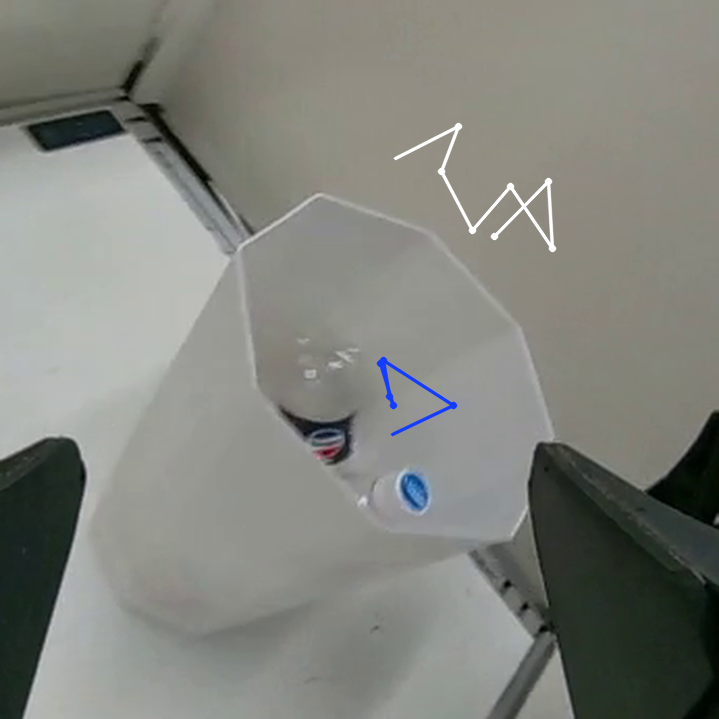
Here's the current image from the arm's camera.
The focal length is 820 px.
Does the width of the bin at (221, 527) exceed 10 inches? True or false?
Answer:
false
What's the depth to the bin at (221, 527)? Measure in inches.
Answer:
about 18.1 inches
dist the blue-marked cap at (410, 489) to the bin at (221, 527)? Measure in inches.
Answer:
about 4.8 inches
